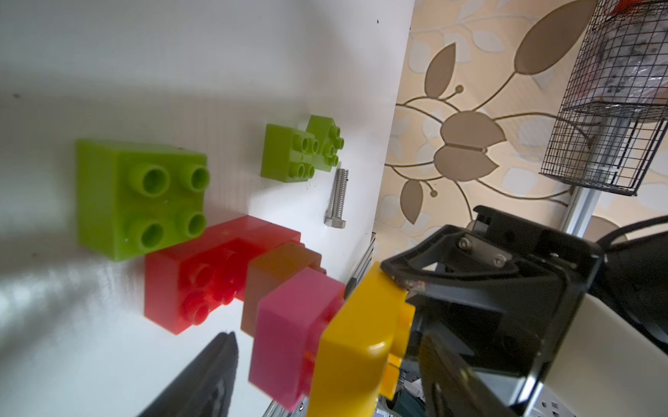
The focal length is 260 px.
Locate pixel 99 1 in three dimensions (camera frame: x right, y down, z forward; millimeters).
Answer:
(-66, -55, 69)

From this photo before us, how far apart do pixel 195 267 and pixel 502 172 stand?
0.660 metres

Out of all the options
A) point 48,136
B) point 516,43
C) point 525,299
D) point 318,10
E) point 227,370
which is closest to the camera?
point 48,136

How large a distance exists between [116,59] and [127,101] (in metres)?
0.011

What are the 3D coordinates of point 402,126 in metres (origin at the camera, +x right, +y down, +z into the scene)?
(0.173, -0.193, 0.641)

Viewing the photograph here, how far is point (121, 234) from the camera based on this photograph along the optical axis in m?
0.074

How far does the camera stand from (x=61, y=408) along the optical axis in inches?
3.38

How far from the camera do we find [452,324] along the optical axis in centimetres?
15.5

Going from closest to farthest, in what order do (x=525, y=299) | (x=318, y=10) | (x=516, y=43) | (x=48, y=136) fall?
1. (x=48, y=136)
2. (x=525, y=299)
3. (x=318, y=10)
4. (x=516, y=43)

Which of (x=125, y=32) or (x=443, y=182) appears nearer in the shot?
(x=125, y=32)

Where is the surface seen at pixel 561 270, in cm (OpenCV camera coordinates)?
(11.4, 2.9, 13.1)

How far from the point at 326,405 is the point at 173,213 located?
7.7 centimetres

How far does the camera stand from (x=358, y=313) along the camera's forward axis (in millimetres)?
92

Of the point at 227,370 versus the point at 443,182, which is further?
the point at 443,182

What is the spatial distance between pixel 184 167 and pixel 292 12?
0.393ft

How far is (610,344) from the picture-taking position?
0.120 meters

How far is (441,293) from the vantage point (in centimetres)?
12.4

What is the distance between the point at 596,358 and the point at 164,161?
19.9 centimetres

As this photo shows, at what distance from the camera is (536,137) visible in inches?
21.55

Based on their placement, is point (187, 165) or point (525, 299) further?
point (525, 299)

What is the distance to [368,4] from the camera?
264mm

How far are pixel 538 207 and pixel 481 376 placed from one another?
1.934ft

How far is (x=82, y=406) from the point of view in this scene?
9.2cm
